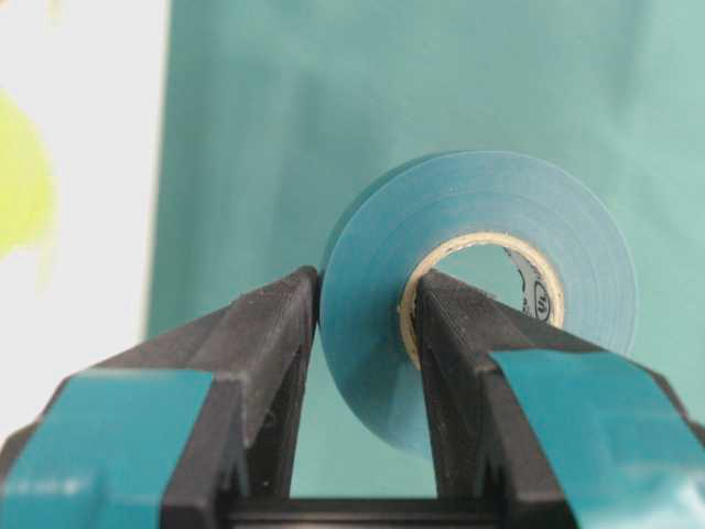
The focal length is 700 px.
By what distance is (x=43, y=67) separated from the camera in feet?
0.694

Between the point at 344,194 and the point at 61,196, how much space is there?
8.8cm

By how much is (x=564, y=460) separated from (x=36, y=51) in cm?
20.1

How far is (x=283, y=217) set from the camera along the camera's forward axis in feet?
0.737

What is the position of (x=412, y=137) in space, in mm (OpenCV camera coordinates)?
(23, -40, 226)

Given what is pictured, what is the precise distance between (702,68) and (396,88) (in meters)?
0.104

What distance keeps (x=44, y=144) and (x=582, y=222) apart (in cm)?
15.7

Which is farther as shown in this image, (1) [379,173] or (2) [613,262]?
(1) [379,173]

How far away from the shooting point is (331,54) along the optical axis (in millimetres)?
221

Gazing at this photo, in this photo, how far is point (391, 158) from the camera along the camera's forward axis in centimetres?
22.6

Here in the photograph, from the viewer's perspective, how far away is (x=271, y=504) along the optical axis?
7.5cm

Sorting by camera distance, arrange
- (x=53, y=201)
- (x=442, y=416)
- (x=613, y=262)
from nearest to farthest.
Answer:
(x=442, y=416), (x=613, y=262), (x=53, y=201)

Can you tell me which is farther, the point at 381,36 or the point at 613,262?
the point at 381,36

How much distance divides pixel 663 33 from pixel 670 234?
0.067 m

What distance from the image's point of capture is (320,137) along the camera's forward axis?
223 mm

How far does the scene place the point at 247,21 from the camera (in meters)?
0.217

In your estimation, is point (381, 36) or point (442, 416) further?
point (381, 36)

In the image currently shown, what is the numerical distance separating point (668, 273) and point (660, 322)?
0.055 feet

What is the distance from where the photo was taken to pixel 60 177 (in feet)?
0.704

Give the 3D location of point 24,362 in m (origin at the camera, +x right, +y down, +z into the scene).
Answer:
(-0.100, 0.032, 0.220)

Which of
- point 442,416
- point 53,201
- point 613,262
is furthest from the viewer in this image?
point 53,201

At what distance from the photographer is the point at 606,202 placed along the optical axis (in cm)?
23.5

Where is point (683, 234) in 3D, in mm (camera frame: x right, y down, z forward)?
(117, -9, 238)
